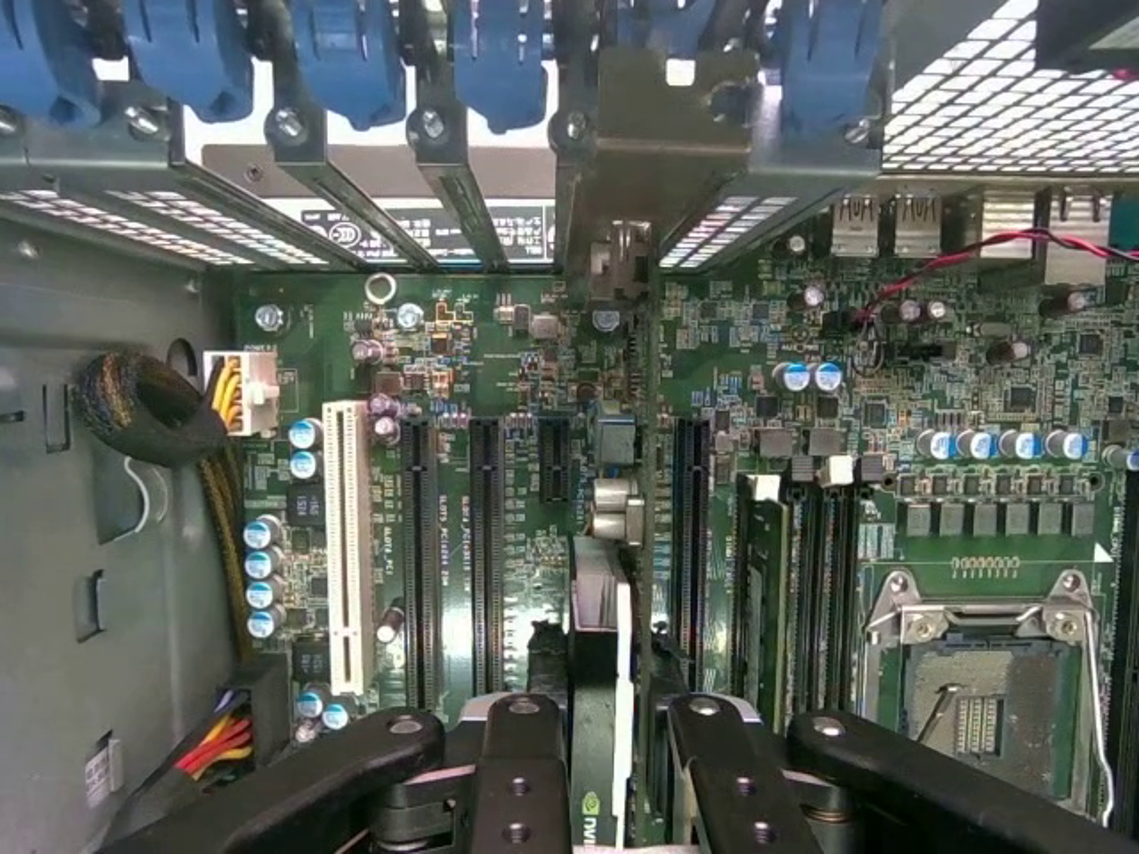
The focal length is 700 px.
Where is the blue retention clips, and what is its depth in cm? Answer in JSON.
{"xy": [497, 54], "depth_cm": 8.6}
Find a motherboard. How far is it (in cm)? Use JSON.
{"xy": [750, 354], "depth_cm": 21.2}
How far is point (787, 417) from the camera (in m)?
0.21
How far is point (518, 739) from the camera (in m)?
0.10
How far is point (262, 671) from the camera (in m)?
0.20
